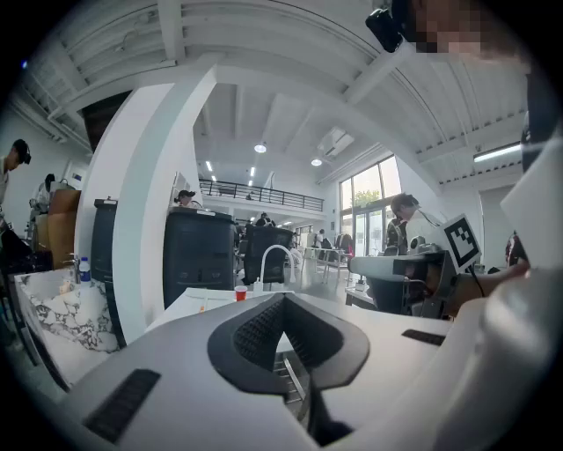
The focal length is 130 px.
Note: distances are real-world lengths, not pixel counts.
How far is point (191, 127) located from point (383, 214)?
5859 mm

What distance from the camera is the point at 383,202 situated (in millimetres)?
4363

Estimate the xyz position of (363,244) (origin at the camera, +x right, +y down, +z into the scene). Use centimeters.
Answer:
(344.7, 76.9, 495.9)

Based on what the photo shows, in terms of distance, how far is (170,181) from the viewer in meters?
0.686

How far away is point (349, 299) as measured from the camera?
37.99 inches

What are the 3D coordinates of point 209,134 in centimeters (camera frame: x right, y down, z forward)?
(-320.9, -416.1, 489.9)

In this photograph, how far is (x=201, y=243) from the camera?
87.9cm

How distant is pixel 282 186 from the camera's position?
6699mm

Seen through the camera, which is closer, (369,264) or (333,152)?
(369,264)

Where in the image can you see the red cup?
(241, 292)

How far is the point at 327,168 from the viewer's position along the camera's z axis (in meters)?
6.711

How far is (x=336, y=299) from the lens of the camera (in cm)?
215.4

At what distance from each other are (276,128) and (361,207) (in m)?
5.017

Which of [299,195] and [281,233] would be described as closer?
[281,233]

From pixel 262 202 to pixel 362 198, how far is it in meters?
4.616

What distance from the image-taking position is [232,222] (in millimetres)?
1055

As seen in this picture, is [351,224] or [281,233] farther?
[351,224]

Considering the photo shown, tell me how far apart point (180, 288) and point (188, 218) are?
20.04 inches
